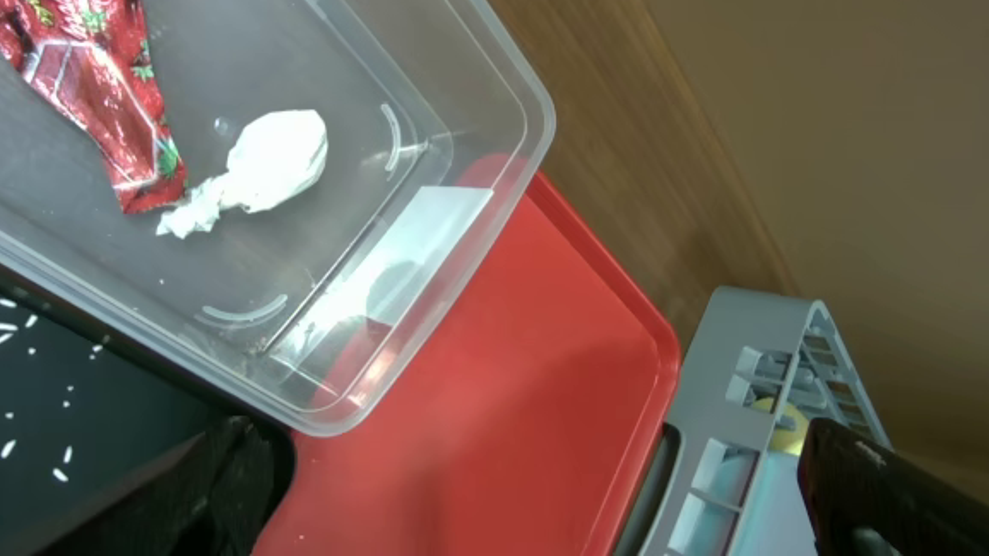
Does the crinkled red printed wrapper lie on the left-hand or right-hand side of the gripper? Left.
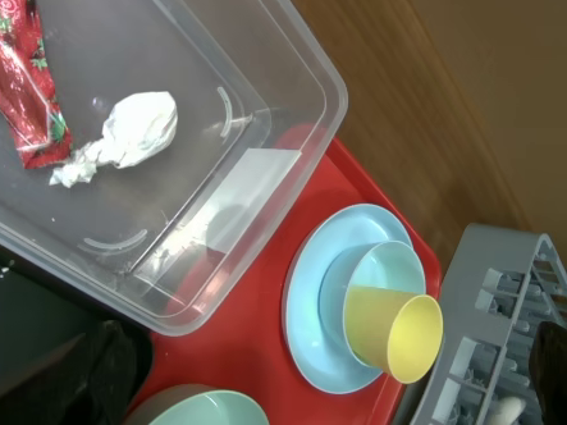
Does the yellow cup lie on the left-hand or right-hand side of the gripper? Right.
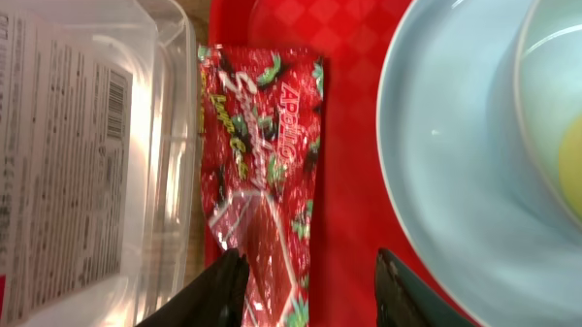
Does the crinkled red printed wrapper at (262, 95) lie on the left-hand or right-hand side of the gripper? Left.
